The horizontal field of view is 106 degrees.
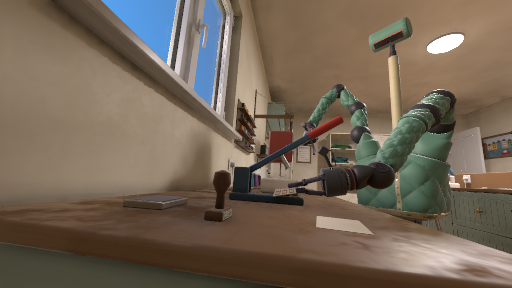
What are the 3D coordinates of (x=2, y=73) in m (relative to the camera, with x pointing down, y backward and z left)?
(-0.102, -0.284, 0.368)

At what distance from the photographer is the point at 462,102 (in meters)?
3.651

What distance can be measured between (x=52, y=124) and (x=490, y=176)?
3.175 meters

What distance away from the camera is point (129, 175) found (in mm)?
518

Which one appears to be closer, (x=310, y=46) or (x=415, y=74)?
(x=310, y=46)

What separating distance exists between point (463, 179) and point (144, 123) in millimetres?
3177

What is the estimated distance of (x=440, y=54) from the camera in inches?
94.95

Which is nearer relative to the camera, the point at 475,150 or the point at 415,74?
the point at 415,74

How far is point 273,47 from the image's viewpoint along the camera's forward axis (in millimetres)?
2485

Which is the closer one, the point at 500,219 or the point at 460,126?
the point at 500,219

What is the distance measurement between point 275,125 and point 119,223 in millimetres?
3271

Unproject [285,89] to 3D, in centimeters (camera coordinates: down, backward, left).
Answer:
(-100.3, -360.0, -54.3)

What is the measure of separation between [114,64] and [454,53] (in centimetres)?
347.2

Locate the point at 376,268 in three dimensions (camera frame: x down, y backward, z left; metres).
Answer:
(0.094, -0.148, -0.091)

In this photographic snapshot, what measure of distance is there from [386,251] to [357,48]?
2.793 m

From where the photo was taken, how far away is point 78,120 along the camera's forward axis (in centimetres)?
38.8

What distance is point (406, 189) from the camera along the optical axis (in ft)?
2.849

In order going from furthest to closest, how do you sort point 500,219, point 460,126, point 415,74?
point 460,126, point 415,74, point 500,219

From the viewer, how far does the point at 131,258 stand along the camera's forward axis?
175 millimetres

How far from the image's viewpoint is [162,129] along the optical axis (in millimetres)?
645

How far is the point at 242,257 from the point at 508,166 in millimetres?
5357

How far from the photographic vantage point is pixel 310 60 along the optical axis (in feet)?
8.855

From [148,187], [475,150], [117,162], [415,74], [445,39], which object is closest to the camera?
[117,162]
